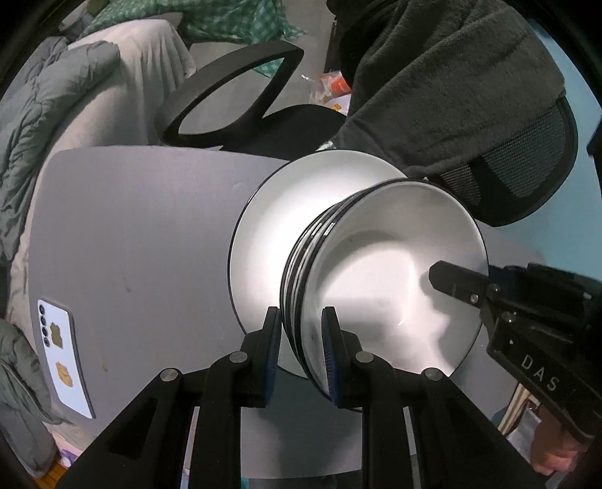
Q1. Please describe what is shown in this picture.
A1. A black gripper is positioned at a stack of white, dark-rimmed bowls resting on a white plate on a grey table, with a phone to the left and a black chair draped with dark grey fabric behind.

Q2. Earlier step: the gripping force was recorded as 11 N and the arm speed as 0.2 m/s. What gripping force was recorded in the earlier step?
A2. The recorded gripping force was 11 N.

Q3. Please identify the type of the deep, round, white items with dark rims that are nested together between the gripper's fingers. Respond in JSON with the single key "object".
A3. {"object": "bowl"}

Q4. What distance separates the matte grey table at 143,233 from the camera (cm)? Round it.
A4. 17cm

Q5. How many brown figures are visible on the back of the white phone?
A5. There are two brown figures on the back of the phone.

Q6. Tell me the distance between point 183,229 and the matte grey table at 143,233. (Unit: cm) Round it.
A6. 4cm

